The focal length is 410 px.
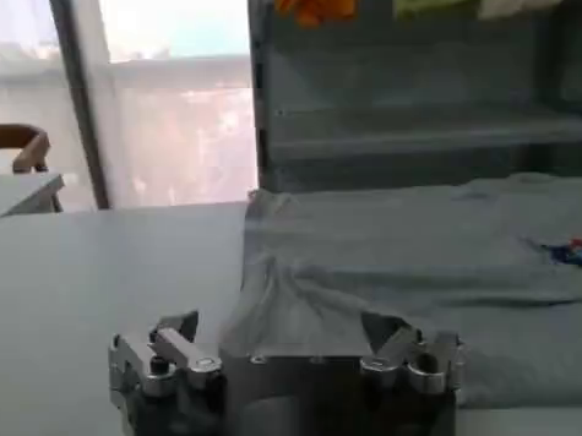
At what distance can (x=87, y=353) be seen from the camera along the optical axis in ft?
0.88

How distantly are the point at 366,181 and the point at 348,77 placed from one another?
0.36 m

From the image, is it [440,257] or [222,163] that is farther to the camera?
[222,163]

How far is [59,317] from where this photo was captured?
0.994ft

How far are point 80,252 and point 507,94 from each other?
4.792ft

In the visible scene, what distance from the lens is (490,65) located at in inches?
54.38

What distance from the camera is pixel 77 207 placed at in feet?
5.66

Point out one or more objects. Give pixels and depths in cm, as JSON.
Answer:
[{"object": "shirt", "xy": [451, 277], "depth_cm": 34.1}]

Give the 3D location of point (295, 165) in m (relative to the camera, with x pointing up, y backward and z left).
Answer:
(0.183, -1.430, -0.013)

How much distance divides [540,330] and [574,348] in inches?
0.79

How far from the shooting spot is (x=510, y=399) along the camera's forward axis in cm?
22.8

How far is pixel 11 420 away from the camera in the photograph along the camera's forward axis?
0.22 metres

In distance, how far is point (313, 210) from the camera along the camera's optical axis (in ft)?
1.59

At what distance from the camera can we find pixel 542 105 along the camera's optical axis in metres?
1.35

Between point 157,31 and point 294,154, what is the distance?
0.84 m

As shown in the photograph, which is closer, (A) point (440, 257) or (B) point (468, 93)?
(A) point (440, 257)

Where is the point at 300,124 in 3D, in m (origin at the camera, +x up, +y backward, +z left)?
(0.286, -1.243, -0.026)

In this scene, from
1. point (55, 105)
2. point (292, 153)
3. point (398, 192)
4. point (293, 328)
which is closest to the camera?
point (293, 328)
